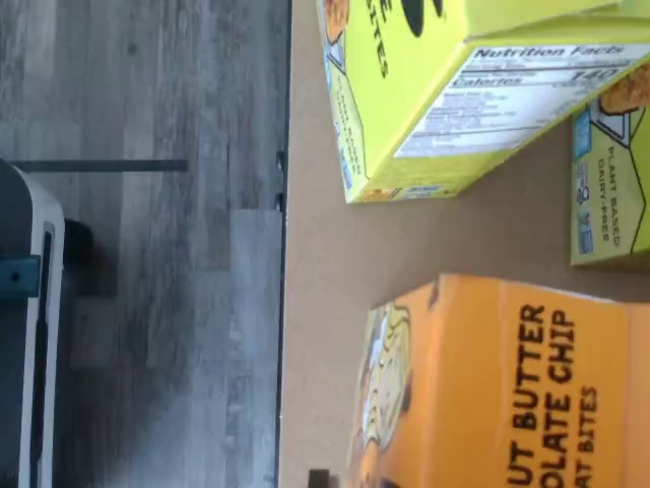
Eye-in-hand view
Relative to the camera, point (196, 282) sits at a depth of 96 centimeters.
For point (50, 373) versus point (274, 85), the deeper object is point (274, 85).
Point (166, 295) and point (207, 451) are 24 centimeters apart.
